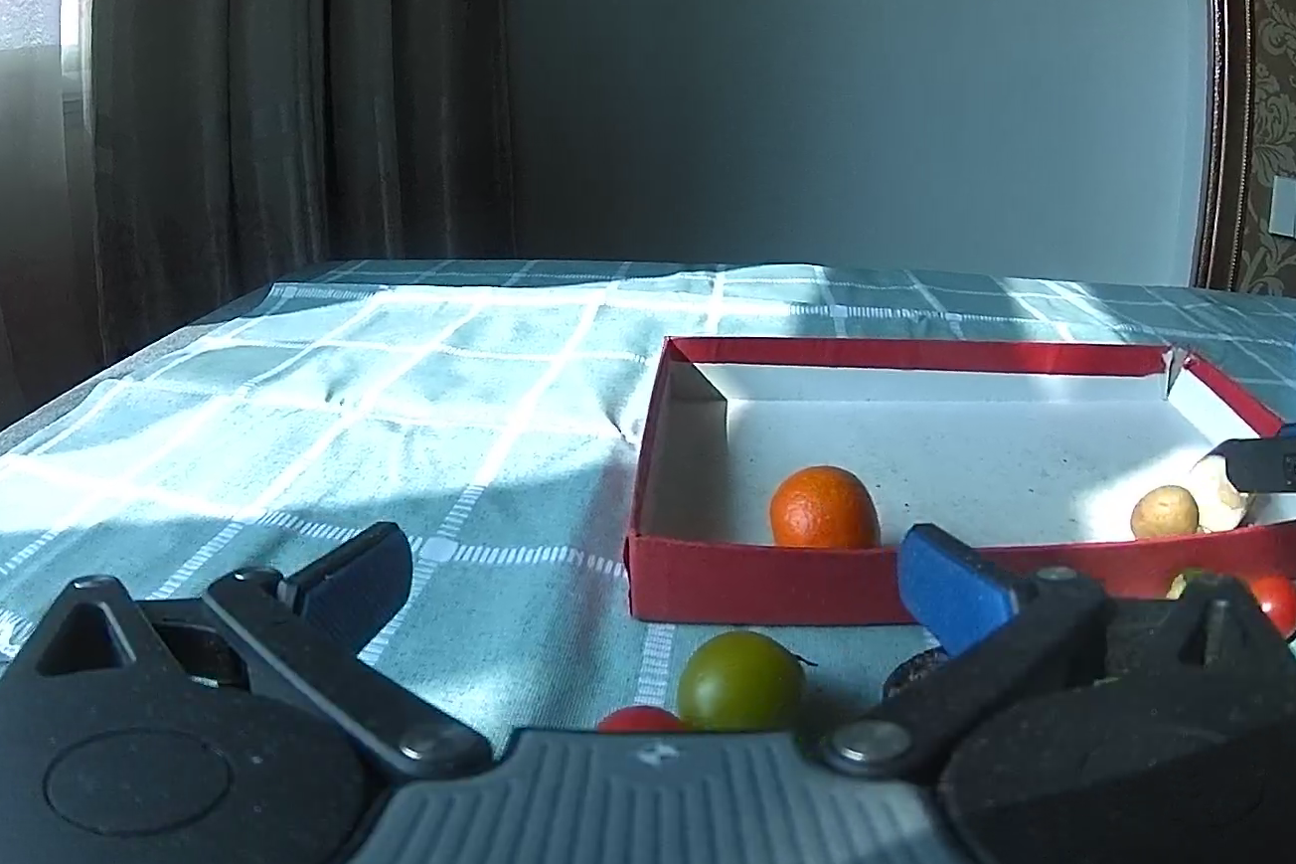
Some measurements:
Give me the direct distance from the orange at x=824, y=507 to the small yellow-brown fruit at x=1165, y=512. Report lengths in m. Answer: 0.148 metres
Set the gripper width for the orange: how wide is it (m)? Answer: 0.035 metres
In terms of distance to the camera, which is greater: the green tomato or the small yellow-brown fruit? Answer: the small yellow-brown fruit
I'd like to know the distance between the red-rimmed box at x=777, y=575 and the green tomato at x=739, y=679. Report lengths in m. Answer: 0.050 metres
